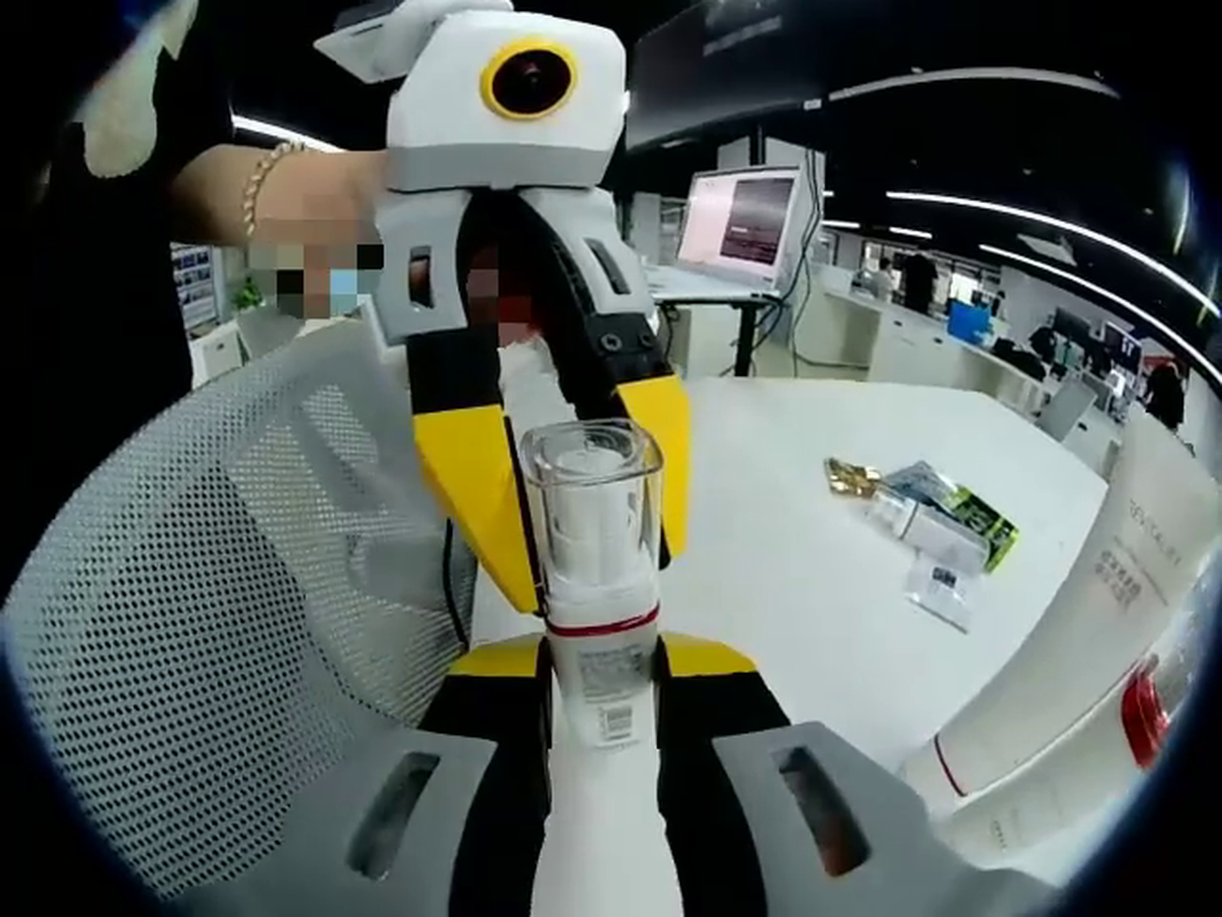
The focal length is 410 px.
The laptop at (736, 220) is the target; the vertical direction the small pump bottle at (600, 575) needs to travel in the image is up.
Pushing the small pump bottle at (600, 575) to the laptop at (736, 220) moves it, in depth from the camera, farther
